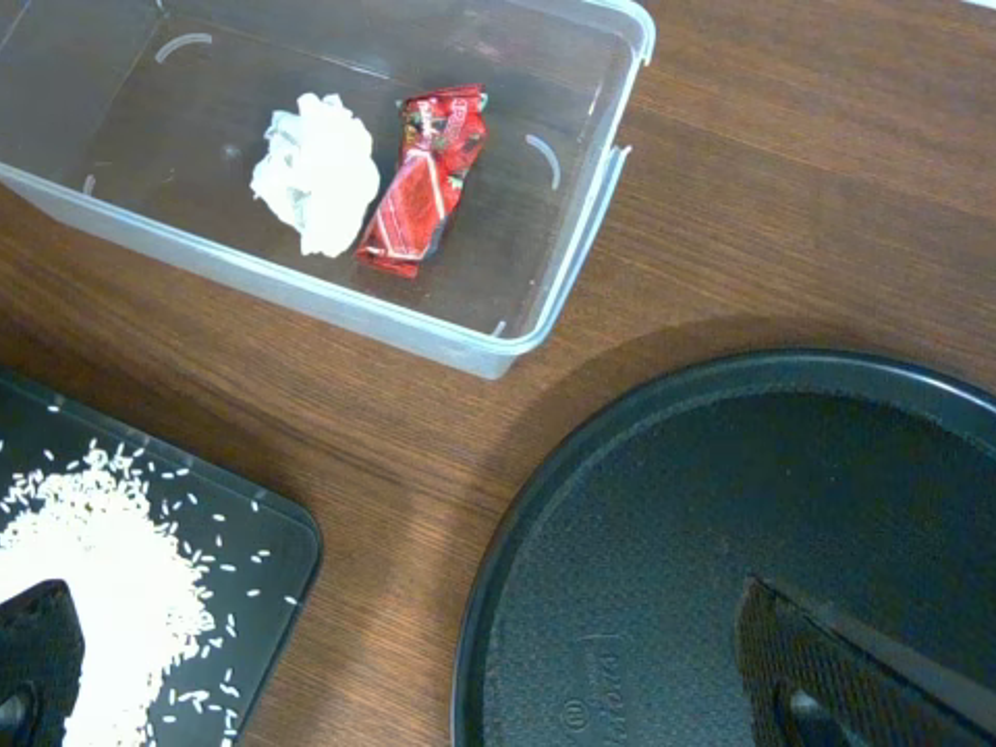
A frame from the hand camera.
1. Is the tissue located at x=316, y=173 skinnier than 0.05 m? Answer yes or no.
No
2. Which direction, right or left, would a robot push the shallow black tray located at x=822, y=469 to get it to the tissue located at x=316, y=173?
Left
3. In the image, is the tissue located at x=316, y=173 down or up with respect to the shallow black tray located at x=822, y=469?
Up
4. Locate the shallow black tray located at x=822, y=469 first; is the red wrapper located at x=445, y=131 on its left or right side in the image?
Left
5. To bring the shallow black tray located at x=822, y=469 over to the red wrapper located at x=445, y=131, does the robot need to move it down or up in the image?
Up
